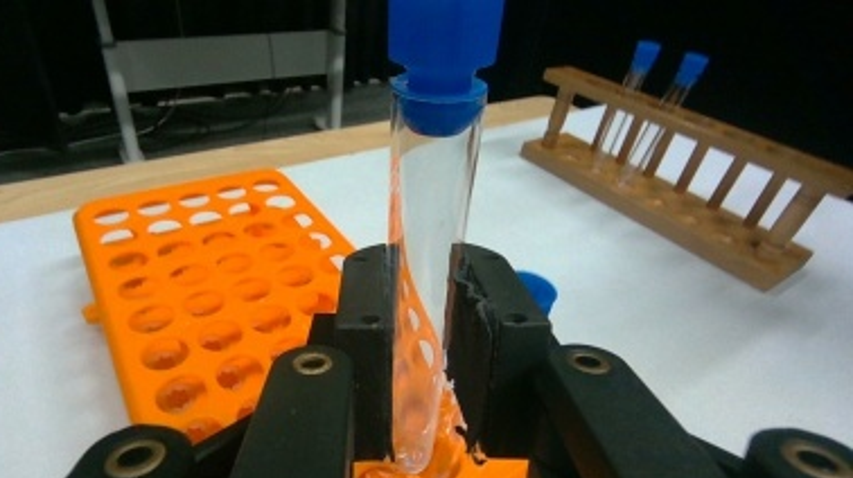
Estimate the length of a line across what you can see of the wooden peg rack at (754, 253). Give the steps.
True size ≈ 21.3 cm
Edge pixels: (547, 133), (798, 227)
Apparent size = sqrt((798 - 547)^2 + (227 - 133)^2) = 268 px
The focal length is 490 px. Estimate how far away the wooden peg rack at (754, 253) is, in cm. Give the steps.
Distance from the camera = focal length * true size / apparent size = 490 * 21.3 / 268 = 38.9 cm
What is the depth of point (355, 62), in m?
2.34
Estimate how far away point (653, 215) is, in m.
0.40
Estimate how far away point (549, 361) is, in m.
0.07
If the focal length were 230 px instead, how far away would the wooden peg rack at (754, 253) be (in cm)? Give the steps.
Distance from the camera = focal length * true size / apparent size = 230 * 21.3 / 268 = 18.3 cm
